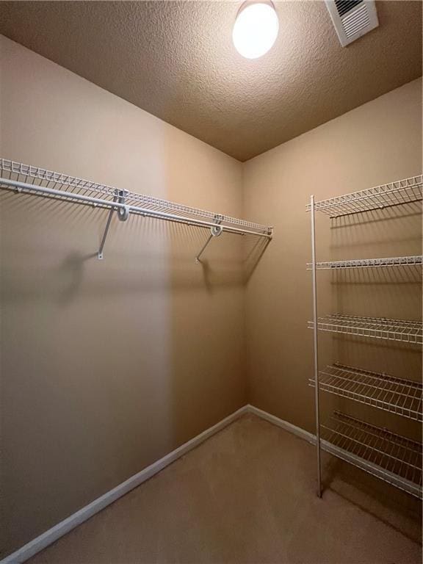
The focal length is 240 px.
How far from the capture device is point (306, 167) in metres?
1.87

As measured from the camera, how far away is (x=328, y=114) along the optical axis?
5.48 ft

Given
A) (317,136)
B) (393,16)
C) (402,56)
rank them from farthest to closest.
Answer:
1. (317,136)
2. (402,56)
3. (393,16)

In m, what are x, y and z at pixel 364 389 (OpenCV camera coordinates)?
(1.02, 0.72, 1.58)

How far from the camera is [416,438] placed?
1429mm

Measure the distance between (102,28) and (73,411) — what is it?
75.1 inches

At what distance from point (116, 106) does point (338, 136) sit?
60.2 inches

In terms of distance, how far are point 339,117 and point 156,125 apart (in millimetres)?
1313

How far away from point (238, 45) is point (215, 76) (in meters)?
0.33

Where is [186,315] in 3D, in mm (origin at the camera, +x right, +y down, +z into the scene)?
(-195, 257, 1811)

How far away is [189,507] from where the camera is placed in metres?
1.38

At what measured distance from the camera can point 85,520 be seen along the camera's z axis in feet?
4.31

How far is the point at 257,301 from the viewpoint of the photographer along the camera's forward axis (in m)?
2.22

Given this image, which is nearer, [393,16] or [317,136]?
[393,16]

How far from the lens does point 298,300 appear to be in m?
1.93

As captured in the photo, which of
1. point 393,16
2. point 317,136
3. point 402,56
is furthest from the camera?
point 317,136

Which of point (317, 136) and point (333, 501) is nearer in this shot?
point (333, 501)

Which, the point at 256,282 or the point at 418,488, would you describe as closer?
the point at 418,488

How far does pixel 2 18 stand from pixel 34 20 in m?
0.13

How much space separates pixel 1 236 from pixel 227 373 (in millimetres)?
1842

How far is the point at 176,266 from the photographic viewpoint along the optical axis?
1751 mm

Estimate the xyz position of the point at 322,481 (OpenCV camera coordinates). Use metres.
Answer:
(0.72, 1.30, 1.54)

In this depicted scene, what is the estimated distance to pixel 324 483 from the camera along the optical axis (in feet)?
5.00
